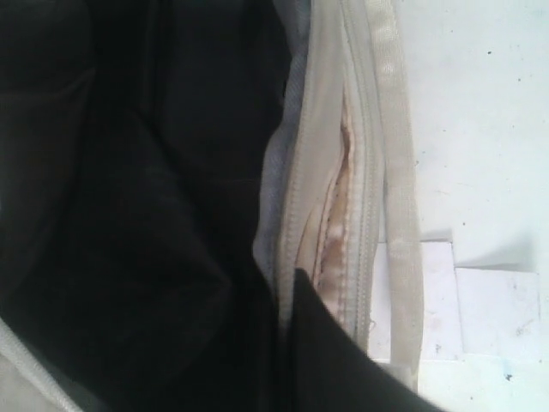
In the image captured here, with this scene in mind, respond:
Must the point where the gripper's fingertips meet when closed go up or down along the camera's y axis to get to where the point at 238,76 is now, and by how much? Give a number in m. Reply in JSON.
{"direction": "up", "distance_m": 0.109}

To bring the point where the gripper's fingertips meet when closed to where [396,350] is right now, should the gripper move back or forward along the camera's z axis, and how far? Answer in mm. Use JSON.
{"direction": "forward", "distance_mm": 136}

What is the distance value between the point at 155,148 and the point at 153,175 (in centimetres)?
2.0

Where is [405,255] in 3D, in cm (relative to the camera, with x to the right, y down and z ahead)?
(8.3, 4.3, 26.6)

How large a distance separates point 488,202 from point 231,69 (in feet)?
0.624

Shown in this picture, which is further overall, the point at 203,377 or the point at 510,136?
the point at 510,136

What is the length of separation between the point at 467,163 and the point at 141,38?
0.785 ft

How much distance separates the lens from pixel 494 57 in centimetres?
28.4

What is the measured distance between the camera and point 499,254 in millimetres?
257

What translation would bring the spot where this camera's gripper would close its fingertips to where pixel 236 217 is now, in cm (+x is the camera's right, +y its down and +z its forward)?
(-2.5, -1.2, 15.7)

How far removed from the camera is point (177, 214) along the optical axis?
28.0 cm

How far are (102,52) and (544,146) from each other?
0.304m

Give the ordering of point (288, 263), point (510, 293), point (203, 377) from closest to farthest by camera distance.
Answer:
1. point (203, 377)
2. point (288, 263)
3. point (510, 293)

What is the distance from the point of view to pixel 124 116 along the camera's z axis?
30.2 cm

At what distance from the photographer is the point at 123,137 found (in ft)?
0.979

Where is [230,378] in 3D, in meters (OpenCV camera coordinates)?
(-0.007, 0.030, 0.067)

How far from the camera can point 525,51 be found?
0.919 ft

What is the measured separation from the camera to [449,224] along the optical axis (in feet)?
0.877

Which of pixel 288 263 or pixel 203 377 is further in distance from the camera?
pixel 288 263

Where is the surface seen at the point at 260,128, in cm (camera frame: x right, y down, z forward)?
(-0.8, -4.0, 28.6)

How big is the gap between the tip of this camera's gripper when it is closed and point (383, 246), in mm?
162

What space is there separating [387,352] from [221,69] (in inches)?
8.43

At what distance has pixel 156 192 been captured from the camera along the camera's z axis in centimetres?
28.5

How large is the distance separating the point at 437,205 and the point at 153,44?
224mm

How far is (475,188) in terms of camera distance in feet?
0.882

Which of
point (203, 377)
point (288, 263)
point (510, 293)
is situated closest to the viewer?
point (203, 377)
